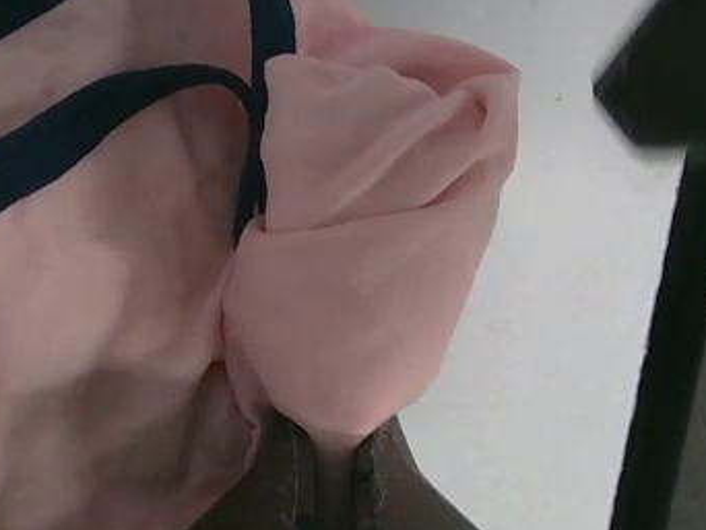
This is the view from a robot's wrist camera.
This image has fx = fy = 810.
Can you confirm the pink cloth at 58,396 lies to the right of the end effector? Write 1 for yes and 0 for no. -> 0
